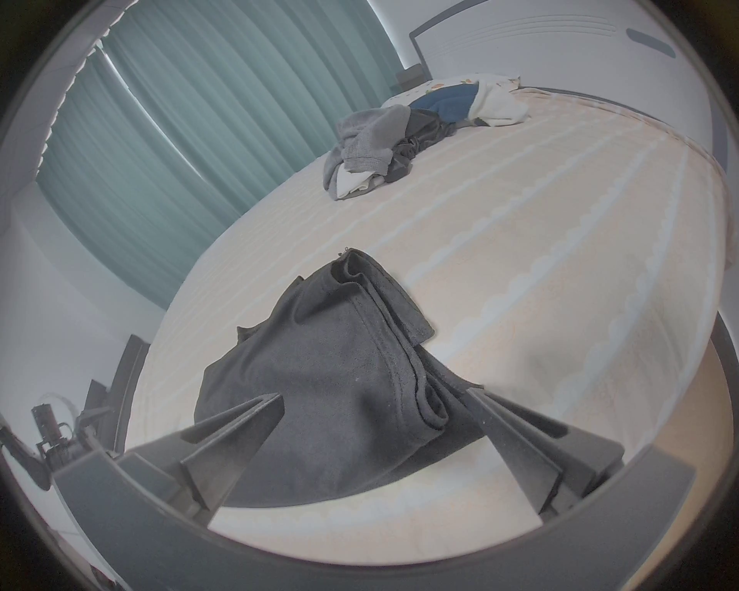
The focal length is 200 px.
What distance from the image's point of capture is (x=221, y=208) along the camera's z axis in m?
1.314

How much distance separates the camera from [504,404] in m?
0.066

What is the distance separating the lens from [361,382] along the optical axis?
5.39 inches

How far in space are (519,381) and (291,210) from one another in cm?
60.2

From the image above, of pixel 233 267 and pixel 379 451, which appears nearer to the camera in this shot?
pixel 379 451

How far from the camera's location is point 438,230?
205 mm

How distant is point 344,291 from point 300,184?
0.764 m

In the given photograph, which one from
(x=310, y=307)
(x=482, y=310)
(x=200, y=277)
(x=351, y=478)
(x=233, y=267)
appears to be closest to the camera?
(x=351, y=478)

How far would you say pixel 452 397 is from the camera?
4.18 inches

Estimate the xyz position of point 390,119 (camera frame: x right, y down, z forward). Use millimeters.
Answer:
(42, -334, 302)

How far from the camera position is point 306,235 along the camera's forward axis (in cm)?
35.8

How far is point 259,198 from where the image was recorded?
1.363 meters

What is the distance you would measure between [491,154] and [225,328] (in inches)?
21.50

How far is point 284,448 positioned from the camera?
127 mm

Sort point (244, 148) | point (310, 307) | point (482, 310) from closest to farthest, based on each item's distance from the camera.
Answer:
point (482, 310) → point (310, 307) → point (244, 148)

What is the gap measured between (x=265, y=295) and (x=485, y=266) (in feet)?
1.009

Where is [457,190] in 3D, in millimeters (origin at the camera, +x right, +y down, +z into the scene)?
(117, -138, 232)

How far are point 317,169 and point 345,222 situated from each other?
0.645 meters

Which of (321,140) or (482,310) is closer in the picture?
(482,310)

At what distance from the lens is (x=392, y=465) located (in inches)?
3.89

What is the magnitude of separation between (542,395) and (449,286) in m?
0.106

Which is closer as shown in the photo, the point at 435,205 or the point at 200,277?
the point at 435,205

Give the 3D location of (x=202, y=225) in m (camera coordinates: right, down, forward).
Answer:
(-1.417, -0.599, 1.341)
